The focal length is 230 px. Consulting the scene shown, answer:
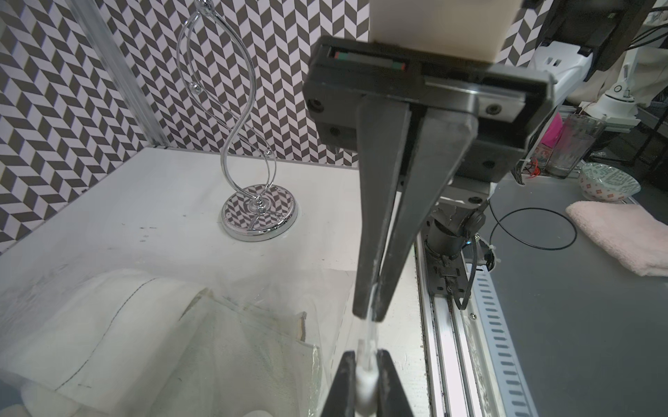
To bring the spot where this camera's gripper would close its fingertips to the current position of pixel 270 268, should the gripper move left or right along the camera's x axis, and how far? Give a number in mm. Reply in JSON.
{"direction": "left", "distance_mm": 133}

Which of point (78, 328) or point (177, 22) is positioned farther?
point (177, 22)

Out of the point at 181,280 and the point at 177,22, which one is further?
the point at 177,22

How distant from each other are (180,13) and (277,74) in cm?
21.5

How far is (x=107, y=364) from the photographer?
0.883 feet

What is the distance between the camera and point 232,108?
60.3 centimetres

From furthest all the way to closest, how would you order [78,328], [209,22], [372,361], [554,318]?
[209,22], [554,318], [78,328], [372,361]

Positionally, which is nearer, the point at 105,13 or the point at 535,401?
the point at 535,401

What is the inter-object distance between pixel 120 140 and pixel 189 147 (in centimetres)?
14.7

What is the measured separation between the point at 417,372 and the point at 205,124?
72.9 cm

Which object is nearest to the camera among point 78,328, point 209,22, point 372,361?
point 372,361

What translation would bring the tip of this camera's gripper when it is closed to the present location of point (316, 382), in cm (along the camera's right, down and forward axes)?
(-4.0, 13.5, 18.8)

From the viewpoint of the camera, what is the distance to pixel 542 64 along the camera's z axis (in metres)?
0.300

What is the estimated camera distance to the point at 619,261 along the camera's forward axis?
43.7cm

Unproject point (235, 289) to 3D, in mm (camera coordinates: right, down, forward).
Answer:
(-180, 105, 368)

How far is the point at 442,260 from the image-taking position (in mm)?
412

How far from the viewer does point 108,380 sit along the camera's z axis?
260mm

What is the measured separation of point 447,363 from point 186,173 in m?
0.634

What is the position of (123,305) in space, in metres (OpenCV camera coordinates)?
(-0.302, 0.108, 0.312)

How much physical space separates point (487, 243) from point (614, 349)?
213 mm

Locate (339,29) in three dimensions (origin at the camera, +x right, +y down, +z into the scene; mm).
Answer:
(-19, -353, 463)

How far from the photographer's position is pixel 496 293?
0.388 metres

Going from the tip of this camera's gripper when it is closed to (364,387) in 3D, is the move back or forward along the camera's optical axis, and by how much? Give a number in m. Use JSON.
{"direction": "back", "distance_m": 0.020}

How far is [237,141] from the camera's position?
2.165 feet

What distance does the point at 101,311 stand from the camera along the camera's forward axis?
306mm

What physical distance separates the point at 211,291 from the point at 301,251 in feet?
0.490

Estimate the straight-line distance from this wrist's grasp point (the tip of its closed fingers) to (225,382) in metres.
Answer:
0.259
